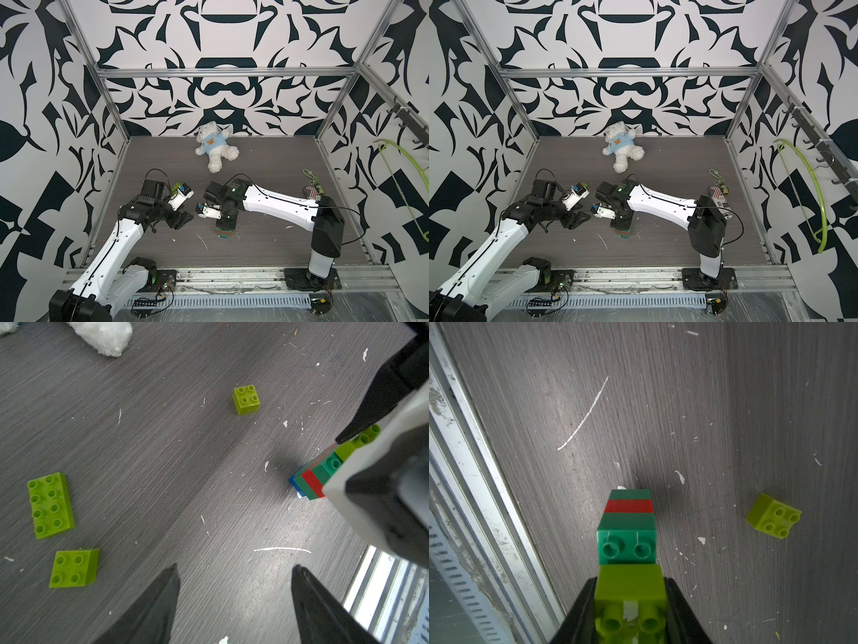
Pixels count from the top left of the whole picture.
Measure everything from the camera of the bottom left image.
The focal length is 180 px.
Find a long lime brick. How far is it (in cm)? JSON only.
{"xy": [50, 506], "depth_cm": 19.5}
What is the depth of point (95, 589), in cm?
19.4
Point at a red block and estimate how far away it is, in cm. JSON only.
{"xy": [314, 478], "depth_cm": 18.3}
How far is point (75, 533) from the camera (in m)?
0.204
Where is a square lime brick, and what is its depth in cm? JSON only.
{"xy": [73, 568], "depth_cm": 18.0}
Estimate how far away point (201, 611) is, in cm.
20.3
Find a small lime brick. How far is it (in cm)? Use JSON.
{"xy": [245, 399], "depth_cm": 25.4}
